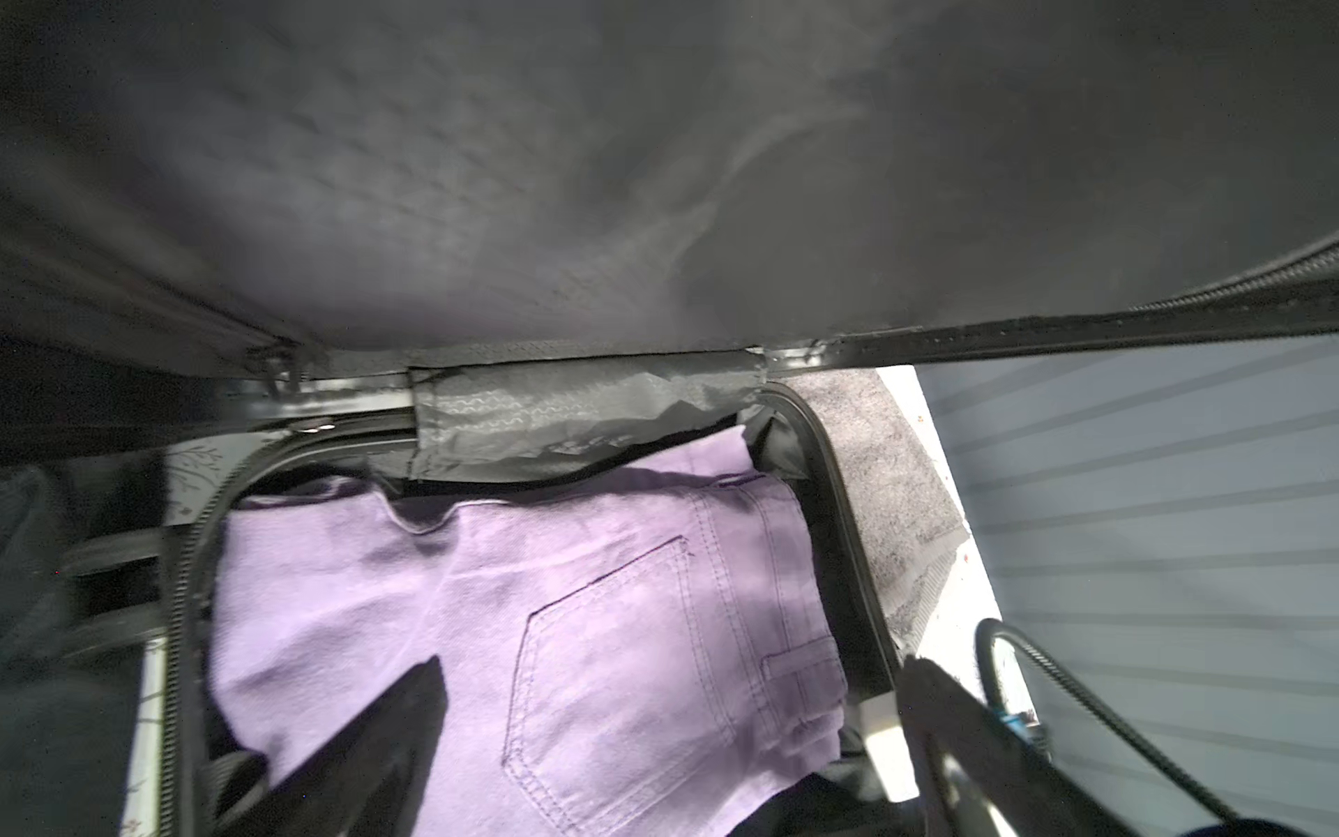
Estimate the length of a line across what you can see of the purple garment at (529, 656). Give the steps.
Real span ~ 31.9 cm
Edges: (216, 698), (824, 618)
Span in pixels = sqrt((824 - 216)**2 + (698 - 618)**2) = 613 px
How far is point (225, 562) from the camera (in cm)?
16.2
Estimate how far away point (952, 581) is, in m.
0.572
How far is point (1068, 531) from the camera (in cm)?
59.3
